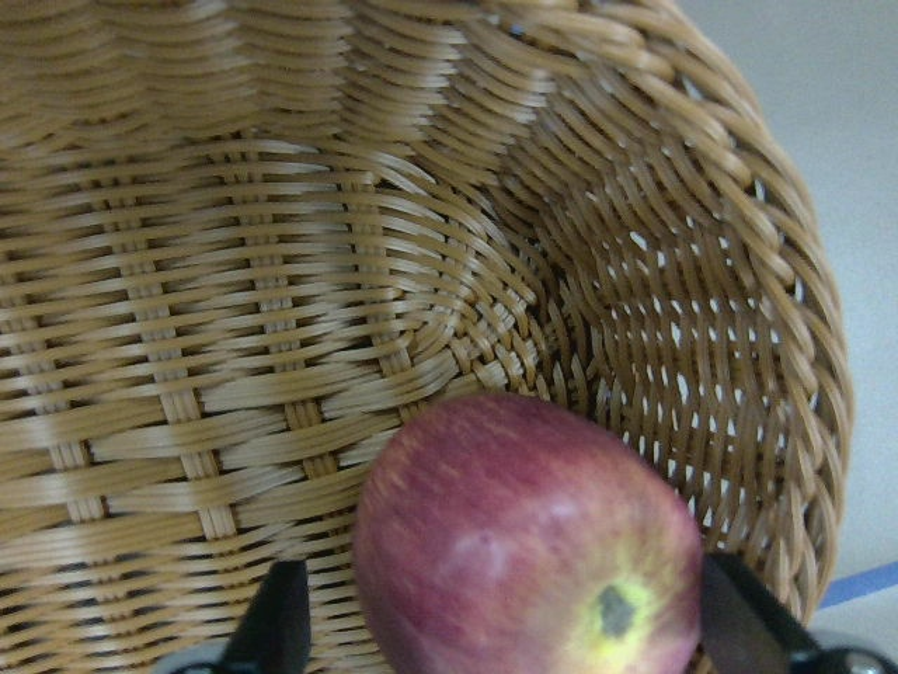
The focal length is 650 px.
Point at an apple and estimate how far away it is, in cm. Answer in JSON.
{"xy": [522, 546], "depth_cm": 14.4}
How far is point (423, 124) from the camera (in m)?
0.166
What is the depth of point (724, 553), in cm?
14.1
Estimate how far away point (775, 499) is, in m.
0.160
